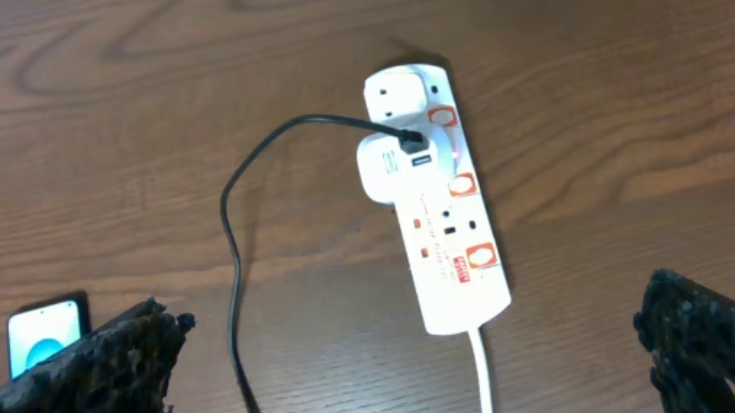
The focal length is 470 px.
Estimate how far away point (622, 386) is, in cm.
34.0
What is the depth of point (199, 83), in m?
0.441
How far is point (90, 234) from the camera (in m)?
0.430
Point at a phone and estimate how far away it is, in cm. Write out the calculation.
Position in the image: (48, 323)
Endpoints: (9, 348), (85, 301)
Apparent size = sqrt((85 - 9)^2 + (348 - 301)^2) = 89 px
Real size: about 7.7 cm
Depth = focal length * real size / apparent size = 470 * 7.7 / 89 = 40.7 cm
